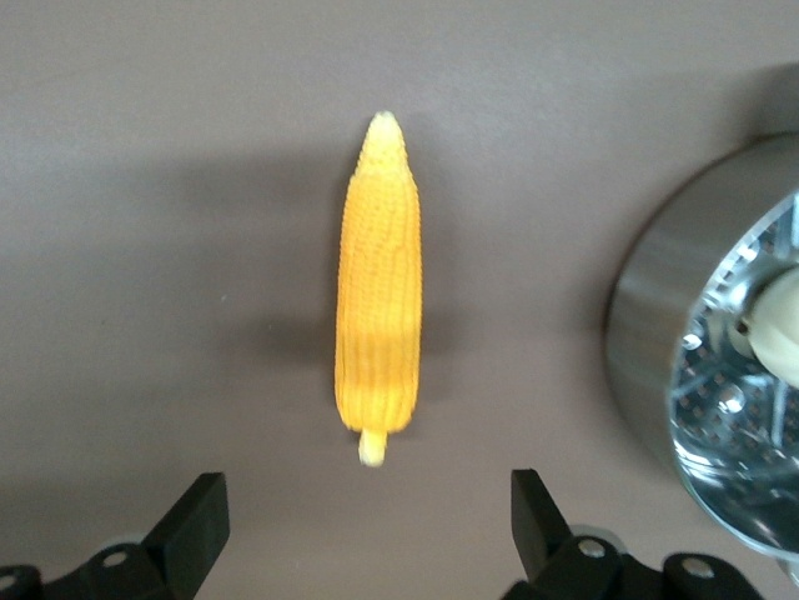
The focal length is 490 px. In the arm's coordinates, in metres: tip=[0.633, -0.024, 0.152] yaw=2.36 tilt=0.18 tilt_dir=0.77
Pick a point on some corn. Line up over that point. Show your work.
Corn: at (378, 315)
Where the gripper would land: (381, 353)
Gap right in the picture ~ -0.001 m
Gap up in the picture ~ 0.022 m
Picture right, in the arm's axes = (cos(yaw), sin(yaw)) = (cos(2.36), sin(2.36)) = (-0.710, 0.704)
Picture up, in the arm's axes = (-sin(yaw), cos(yaw)) = (-0.704, -0.710)
Move = gap right * picture right + gap up * picture up = -0.001 * (-0.710, 0.704) + 0.022 * (-0.704, -0.710) = (-0.015, -0.016) m
New position = tip + move = (0.633, -0.024) + (-0.015, -0.016) = (0.618, -0.040) m
Distance to move = sqrt((-0.015)**2 + (-0.016)**2) = 0.022 m
Lined up before moving (within 0.02 m)? 0.022 >= 0.02, so no
